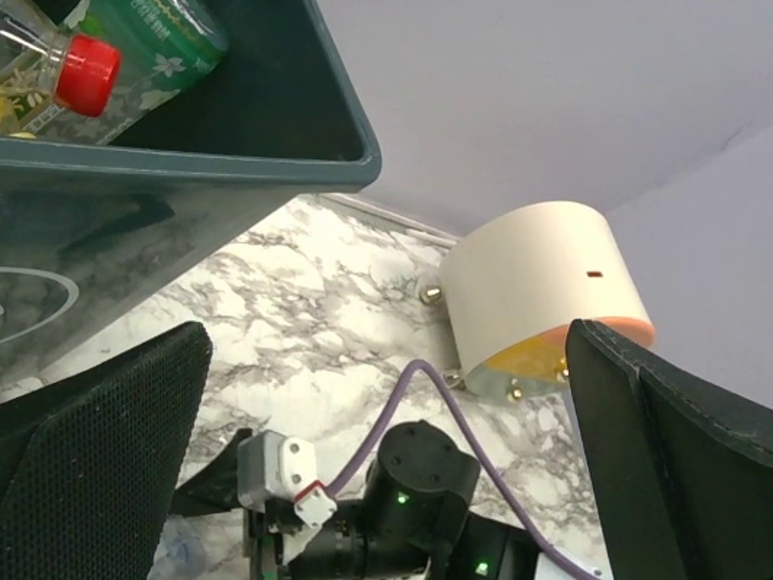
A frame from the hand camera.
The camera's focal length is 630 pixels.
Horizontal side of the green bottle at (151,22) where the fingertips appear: right
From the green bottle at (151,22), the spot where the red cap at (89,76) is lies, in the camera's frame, 1.4 centimetres left, 3.4 centimetres down and 3.0 centimetres back.
